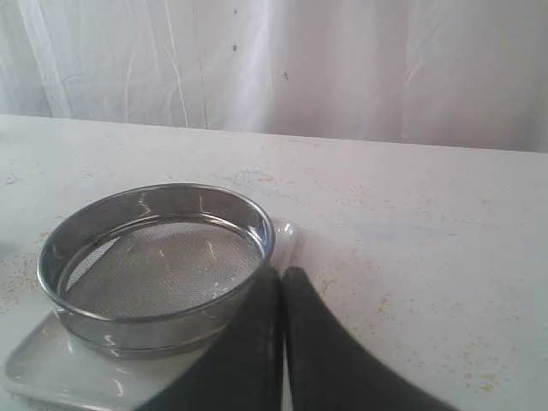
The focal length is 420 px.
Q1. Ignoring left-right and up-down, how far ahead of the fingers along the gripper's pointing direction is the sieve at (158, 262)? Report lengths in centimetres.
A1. 28.3

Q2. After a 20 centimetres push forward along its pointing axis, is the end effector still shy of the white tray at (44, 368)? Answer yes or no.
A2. No

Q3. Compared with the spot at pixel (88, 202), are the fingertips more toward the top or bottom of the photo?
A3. Bottom

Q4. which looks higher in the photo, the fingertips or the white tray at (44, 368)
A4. The fingertips

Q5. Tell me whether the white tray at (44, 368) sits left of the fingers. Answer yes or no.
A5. Yes

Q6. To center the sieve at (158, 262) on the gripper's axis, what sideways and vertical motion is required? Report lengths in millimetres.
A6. 116 left, then 150 down

